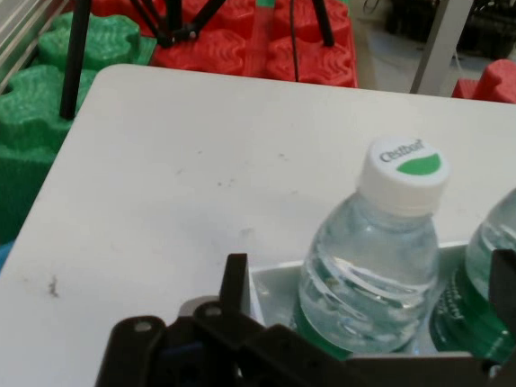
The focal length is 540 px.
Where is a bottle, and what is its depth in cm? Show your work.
Position in the image: (369, 270)
Endpoints: (322, 225), (437, 273)
Apparent size = √((437 − 322)² + (273 − 225)²) = 125 px
Physical size ≈ 5.2 cm
Depth = focal length × physical size ÷ apparent size = 540 × 5.2 ÷ 125 = 22.5 cm
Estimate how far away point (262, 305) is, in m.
0.319
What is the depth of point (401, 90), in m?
1.611
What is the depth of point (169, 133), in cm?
50.5
